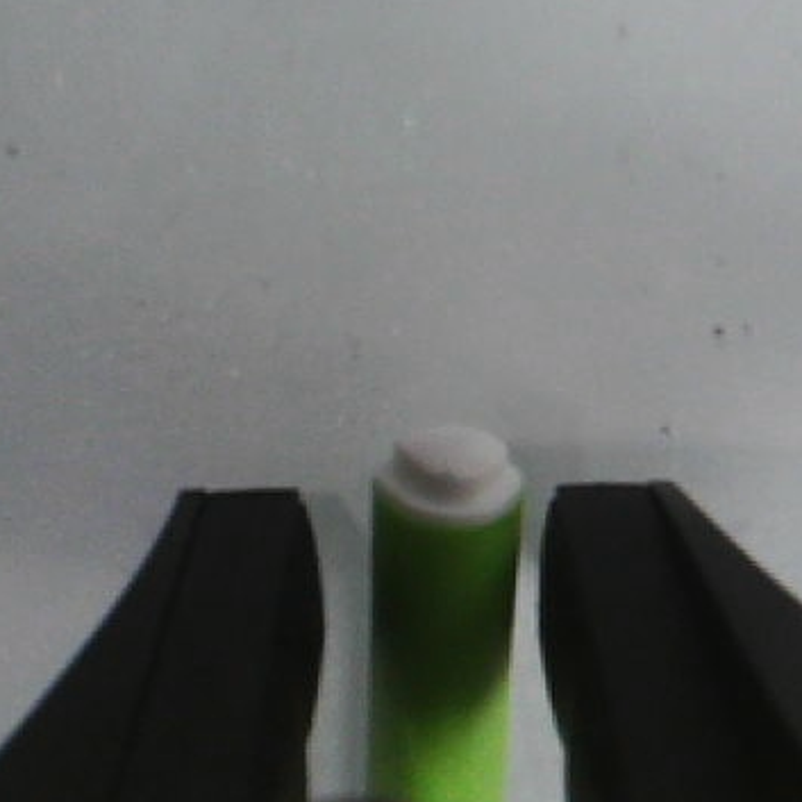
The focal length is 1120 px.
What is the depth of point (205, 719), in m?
0.079
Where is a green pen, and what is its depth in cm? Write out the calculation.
Location: (446, 664)
Endpoints: (371, 633), (512, 635)
Apparent size = sqrt((512 - 371)**2 + (635 - 633)**2) = 141 px
Real size ~ 1.5 cm
Distance = focal length * real size / apparent size = 1120 * 1.5 / 141 = 11.9 cm
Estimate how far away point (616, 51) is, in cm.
11.3
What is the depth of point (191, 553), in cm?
9.9
